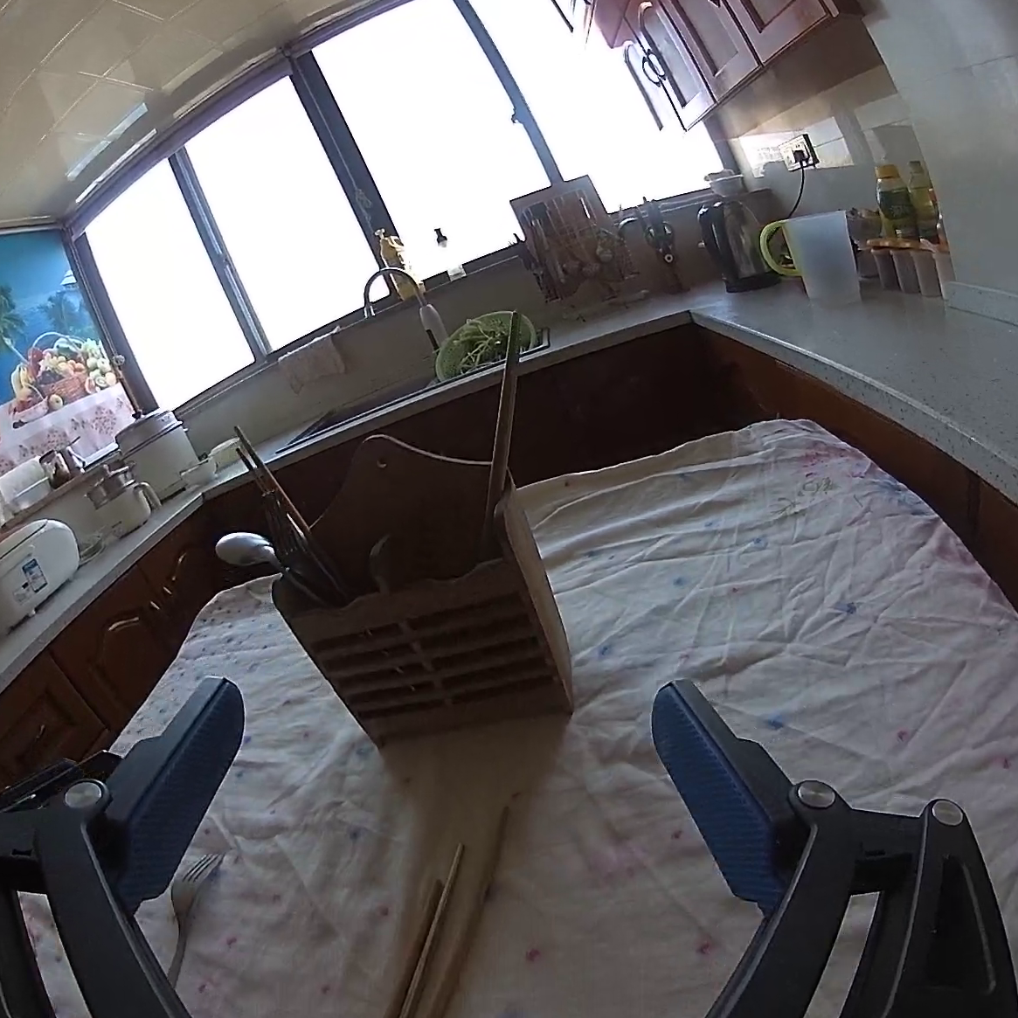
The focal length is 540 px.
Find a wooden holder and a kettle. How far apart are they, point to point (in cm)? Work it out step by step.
Wooden holder: pixel (454, 635), depth ≈ 29.7 cm
Kettle: pixel (730, 229), depth ≈ 97.5 cm
Offset across the image ≈ 100.6 cm
Depth offset = 97.5 − 29.7 = 67.8 cm
Distance = √(offset across the image² + depth offset²) = √(100.6² + 67.8²) = 121.3 cm
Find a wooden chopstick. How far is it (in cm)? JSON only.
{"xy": [439, 916], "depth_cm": 21.4}
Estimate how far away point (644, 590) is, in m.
0.38
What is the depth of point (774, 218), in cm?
128.2
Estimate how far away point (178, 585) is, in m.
1.33
